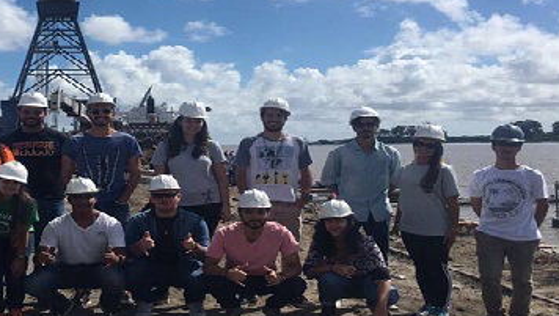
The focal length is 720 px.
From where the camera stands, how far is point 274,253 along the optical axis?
643 cm

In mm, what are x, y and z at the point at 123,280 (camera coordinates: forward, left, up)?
(6322, 1382, -1088)

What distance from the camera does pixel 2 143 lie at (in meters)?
6.45

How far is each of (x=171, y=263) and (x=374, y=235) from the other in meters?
1.97

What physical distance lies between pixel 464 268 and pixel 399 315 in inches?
188

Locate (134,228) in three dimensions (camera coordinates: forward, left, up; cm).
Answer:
(652, 133, -65)

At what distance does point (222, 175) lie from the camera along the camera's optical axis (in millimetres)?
6953

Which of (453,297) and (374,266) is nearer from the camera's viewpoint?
(374,266)

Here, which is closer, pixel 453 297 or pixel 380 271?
pixel 380 271

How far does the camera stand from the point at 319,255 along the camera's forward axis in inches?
266

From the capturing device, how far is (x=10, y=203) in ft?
19.5

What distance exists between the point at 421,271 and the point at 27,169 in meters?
3.75

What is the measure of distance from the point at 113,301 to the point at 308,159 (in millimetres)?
2305

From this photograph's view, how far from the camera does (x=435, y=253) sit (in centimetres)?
685

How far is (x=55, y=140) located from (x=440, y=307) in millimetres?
3847

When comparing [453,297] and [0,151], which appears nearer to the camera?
[0,151]

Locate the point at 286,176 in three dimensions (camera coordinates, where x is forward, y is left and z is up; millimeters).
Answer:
(6963, -52, -177)

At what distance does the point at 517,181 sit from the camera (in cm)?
671

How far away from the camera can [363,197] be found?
22.9ft

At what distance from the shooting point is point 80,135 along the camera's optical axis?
257 inches

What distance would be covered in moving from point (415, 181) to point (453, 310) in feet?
5.36
